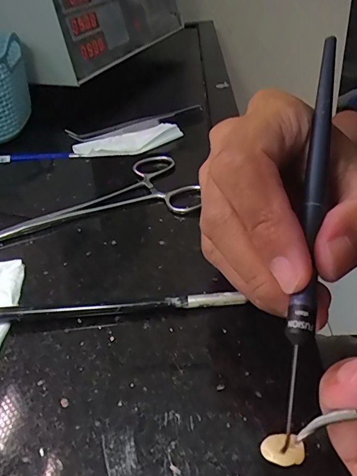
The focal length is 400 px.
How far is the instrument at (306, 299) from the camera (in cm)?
14.1
